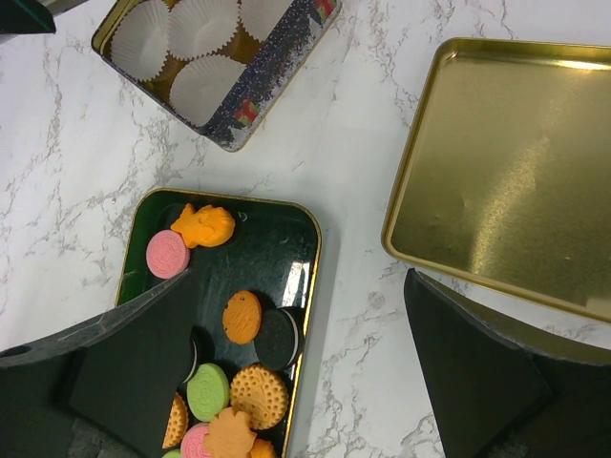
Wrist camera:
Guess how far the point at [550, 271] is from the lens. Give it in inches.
About 9.6 in.
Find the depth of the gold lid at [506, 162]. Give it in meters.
It's about 0.263 m away.
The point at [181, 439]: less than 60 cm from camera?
Yes.
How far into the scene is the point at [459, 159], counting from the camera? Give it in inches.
Approximately 10.8 in.
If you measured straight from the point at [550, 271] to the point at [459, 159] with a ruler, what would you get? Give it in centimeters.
They're about 9.7 cm apart.
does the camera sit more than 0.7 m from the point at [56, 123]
No.
